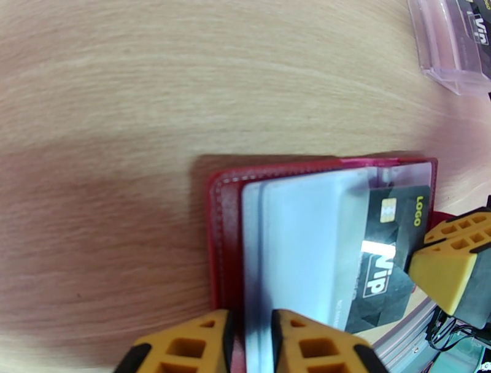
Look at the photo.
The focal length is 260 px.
Question: For the hand to aim right at the card holder seen at (224, 233), up or down according to its camera?
Answer: Up

Question: How far from the camera would you say the card holder seen at (224, 233) is? Measure in cm.
Answer: About 8.5 centimetres

